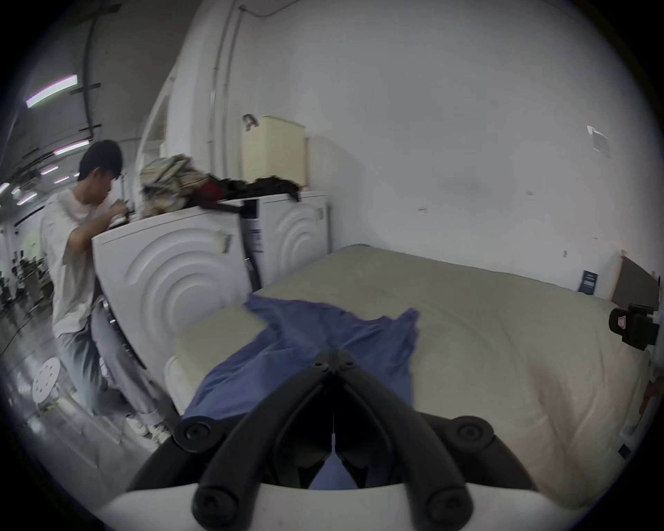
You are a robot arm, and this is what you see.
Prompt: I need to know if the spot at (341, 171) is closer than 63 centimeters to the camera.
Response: No.

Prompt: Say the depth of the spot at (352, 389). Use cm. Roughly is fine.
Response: Around 7 centimeters.

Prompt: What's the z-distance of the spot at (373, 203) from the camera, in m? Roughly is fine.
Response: Around 1.24 meters.

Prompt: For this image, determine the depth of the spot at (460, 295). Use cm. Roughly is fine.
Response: Around 65 centimeters.

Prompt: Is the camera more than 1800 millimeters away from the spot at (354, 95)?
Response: No.

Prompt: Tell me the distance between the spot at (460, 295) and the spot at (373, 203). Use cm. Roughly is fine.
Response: Around 82 centimeters.

